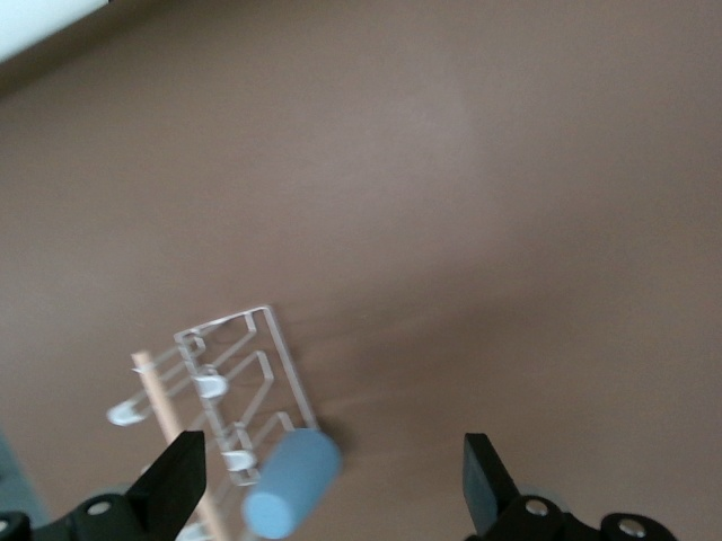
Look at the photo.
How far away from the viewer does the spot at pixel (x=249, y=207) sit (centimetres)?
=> Around 55.6 cm.
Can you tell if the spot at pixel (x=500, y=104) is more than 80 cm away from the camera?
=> No.
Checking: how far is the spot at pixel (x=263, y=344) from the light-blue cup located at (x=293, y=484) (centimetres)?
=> My estimate is 18.9 cm.
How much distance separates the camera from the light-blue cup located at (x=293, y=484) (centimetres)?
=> It's roughly 46.1 cm from the lens.
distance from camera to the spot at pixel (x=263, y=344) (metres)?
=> It's about 0.585 m away.
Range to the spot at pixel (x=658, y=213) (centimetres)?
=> 50.2 cm from the camera.
